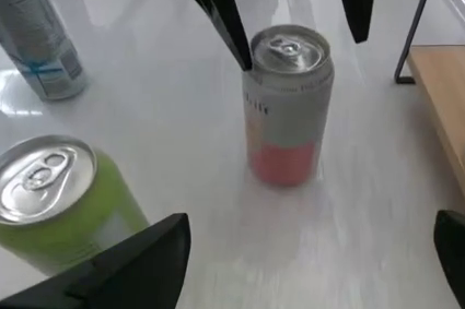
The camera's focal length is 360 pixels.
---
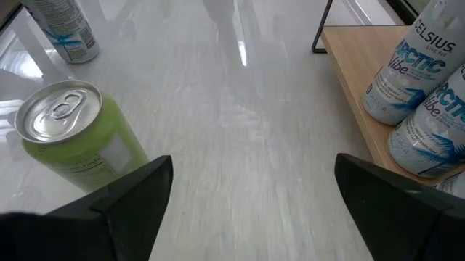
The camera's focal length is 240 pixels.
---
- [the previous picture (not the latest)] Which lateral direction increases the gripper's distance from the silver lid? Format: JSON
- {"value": "right"}
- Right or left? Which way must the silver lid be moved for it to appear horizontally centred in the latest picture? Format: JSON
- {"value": "right"}
